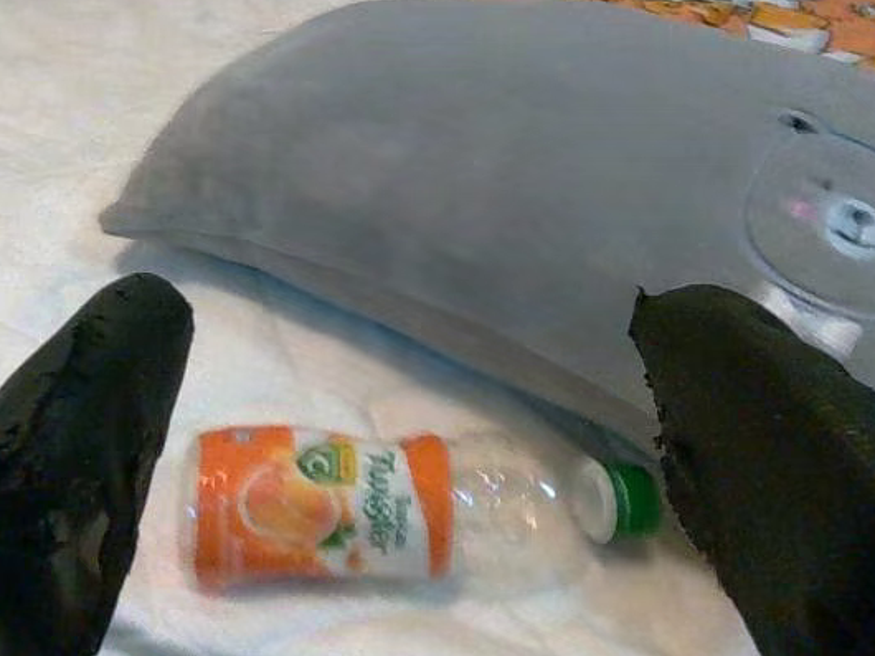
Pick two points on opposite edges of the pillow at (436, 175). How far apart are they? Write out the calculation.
Real size ≈ 30.9 cm
Endpoints: (182, 108), (847, 284)
Apparent size = √((847 - 182)² + (284 - 108)²) = 688 px
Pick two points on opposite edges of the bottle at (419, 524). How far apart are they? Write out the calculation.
Real size ≈ 5.3 cm
Endpoints: (419, 579), (421, 436)
Apparent size = √((421 - 419)² + (579 - 436)²) = 143 px
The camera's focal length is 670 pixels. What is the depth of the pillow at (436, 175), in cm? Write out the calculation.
Depth = focal length × real size / apparent size = 670 × 30.9 / 688 = 30.1 cm
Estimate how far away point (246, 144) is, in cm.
33.2
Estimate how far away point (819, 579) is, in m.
0.064
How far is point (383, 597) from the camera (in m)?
0.255
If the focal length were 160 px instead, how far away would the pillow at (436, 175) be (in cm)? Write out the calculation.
Depth = focal length × real size / apparent size = 160 × 30.9 / 688 = 7.2 cm
